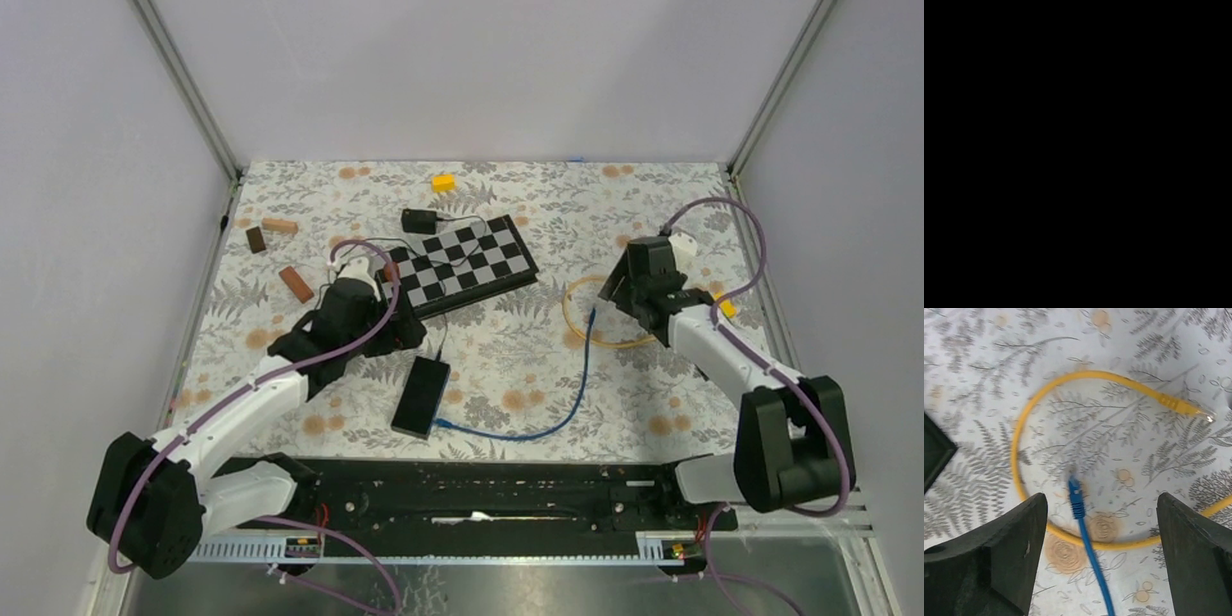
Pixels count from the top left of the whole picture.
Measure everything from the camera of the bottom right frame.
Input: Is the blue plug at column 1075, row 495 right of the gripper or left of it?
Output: Left.
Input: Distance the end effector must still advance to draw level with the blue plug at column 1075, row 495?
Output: 4.3 cm.
